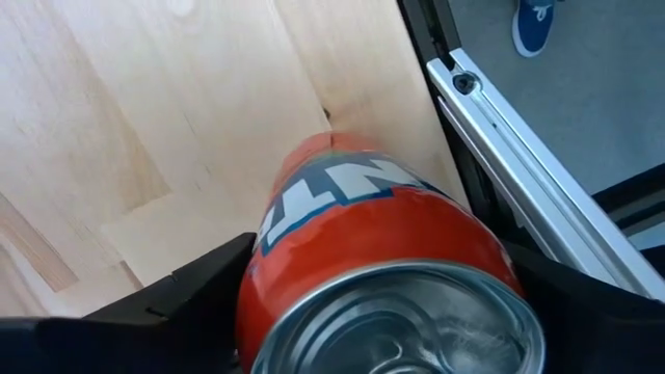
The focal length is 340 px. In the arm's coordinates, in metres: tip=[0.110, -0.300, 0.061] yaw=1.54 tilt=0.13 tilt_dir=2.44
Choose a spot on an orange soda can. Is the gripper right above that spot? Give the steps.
Orange soda can: at (375, 259)
Going straight down, the gripper lands at: (365, 248)
Gap right in the image ≈ -0.008 m (as if seen from straight overhead; perspective puts the point's pixel right of the landing spot)
Gap up in the image ≈ 0.021 m (as if seen from straight overhead; perspective puts the point's pixel below the landing spot)
Image right, in the arm's axes = (cos(yaw), sin(yaw)) = (cos(1.54), sin(1.54)) = (0.031, 1.000)
Image up, in the arm's axes = (-sin(yaw), cos(yaw)) = (-1.000, 0.031)
Move = gap right × image right + gap up × image up = -0.008 × (0.031, 1.000) + 0.021 × (-1.000, 0.031) = (-0.021, -0.007) m
Goal = tip + move = (0.110, -0.300) + (-0.021, -0.007) = (0.089, -0.307) m
Distance to move = √((-0.021)² + (-0.007)²) = 0.022 m
Lined up (within 0.02 m)? 0.022 ≥ 0.02, so no
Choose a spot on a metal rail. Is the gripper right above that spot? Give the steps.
Metal rail: at (530, 178)
Going straight down, the gripper lands at: (365, 248)
Gap right in the image ≈ 0.073 m
Gap up in the image ≈ 0.016 m
Image right, in the arm's axes = (cos(yaw), sin(yaw)) = (cos(1.54), sin(1.54)) = (0.031, 1.000)
Image up, in the arm's axes = (-sin(yaw), cos(yaw)) = (-1.000, 0.031)
Move = gap right × image right + gap up × image up = 0.073 × (0.031, 1.000) + 0.016 × (-1.000, 0.031) = (-0.014, 0.073) m
Goal = tip + move = (0.110, -0.300) + (-0.014, 0.073) = (0.096, -0.227) m
Distance to move = √((-0.014)² + 0.073²) = 0.074 m
Lined up (within 0.02 m)? 0.074 ≥ 0.02, so no
